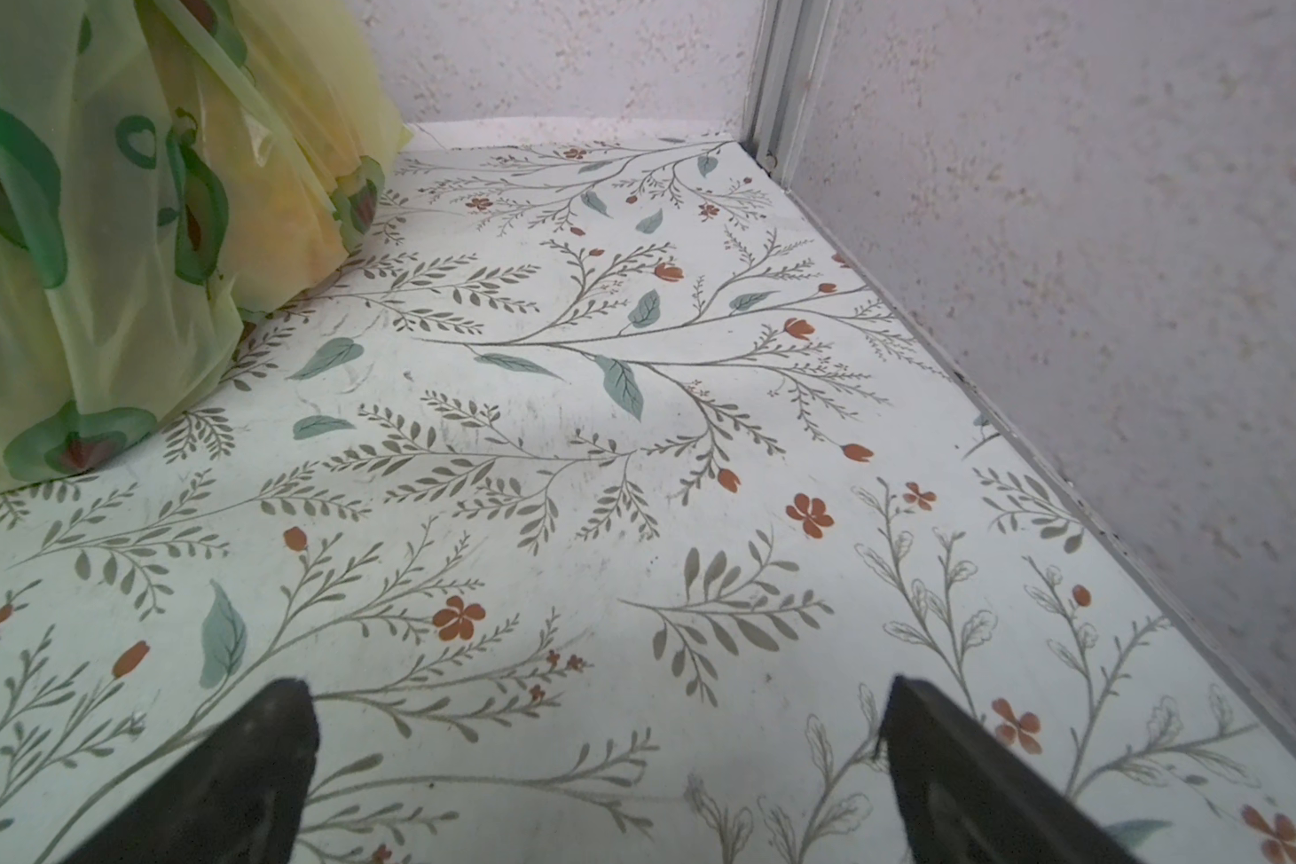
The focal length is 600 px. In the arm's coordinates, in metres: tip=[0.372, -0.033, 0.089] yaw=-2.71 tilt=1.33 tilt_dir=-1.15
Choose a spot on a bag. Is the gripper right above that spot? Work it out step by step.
Bag: pixel (80, 129)
Where the gripper would land: (595, 860)
Offset right in the picture: about -0.150 m
Offset up in the picture: about 0.129 m
Picture right, in the arm's axes = (cos(yaw), sin(yaw)) = (cos(-2.71), sin(-2.71)) = (-0.908, -0.418)
Picture up, in the arm's axes = (-sin(yaw), cos(yaw)) = (0.418, -0.908)
Move = offset right * picture right + offset up * picture up = -0.150 * (-0.908, -0.418) + 0.129 * (0.418, -0.908) = (0.190, -0.054) m
New position = tip + move = (0.372, -0.033) + (0.190, -0.054) = (0.562, -0.087) m
Length of the move = sqrt(0.190^2 + (-0.054)^2) = 0.198 m
Lined up (within 0.02 m)? 0.198 >= 0.02, so no
